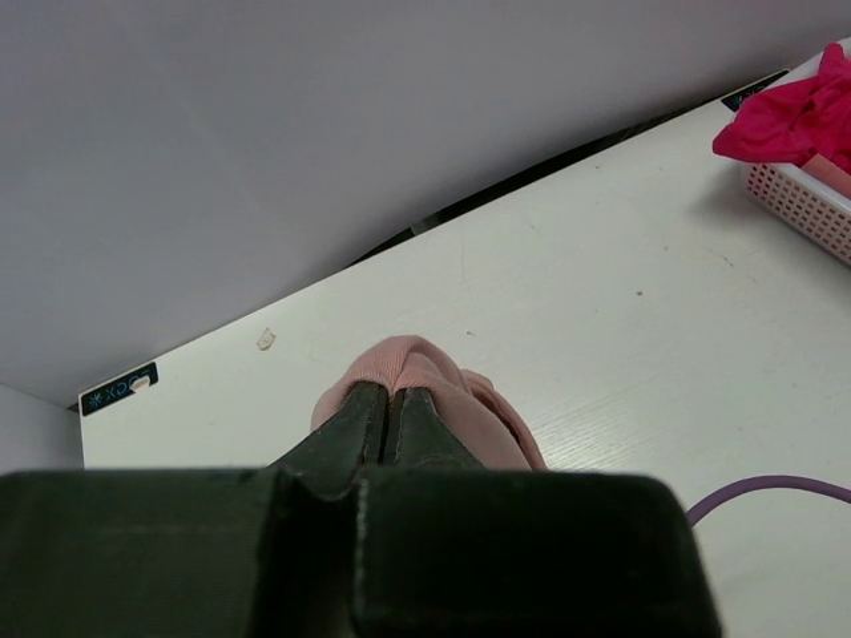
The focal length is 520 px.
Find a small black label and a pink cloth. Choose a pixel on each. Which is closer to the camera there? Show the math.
Small black label: at (111, 392), depth ≈ 69.7 cm
Pink cloth: at (474, 411), depth ≈ 14.6 cm
Depths: 14.6 < 69.7
Answer: pink cloth
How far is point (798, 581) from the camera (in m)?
0.461
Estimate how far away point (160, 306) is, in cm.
65.2
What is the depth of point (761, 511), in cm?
49.1
